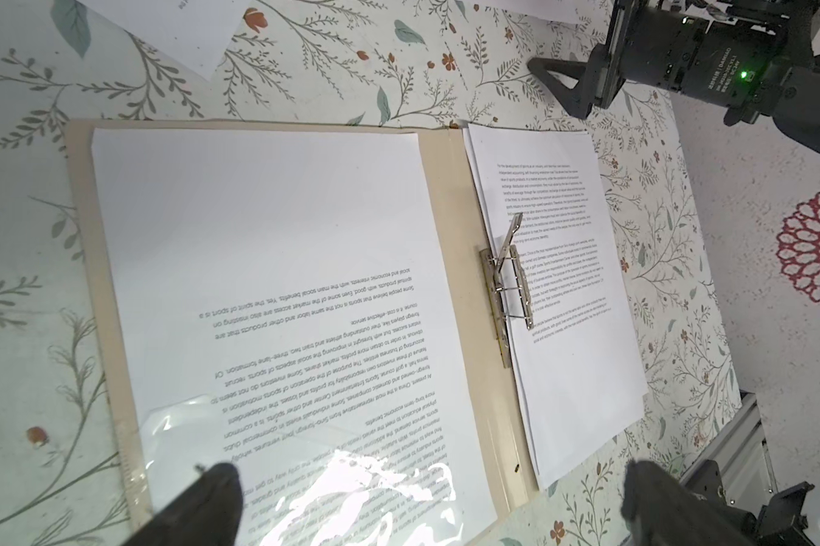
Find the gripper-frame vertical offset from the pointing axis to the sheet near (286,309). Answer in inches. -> 2.3 down
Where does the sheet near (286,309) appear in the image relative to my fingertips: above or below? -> above
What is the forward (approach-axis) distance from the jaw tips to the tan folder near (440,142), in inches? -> 11.7
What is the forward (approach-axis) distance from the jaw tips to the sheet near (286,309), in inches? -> 6.1
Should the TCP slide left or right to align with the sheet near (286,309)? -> left
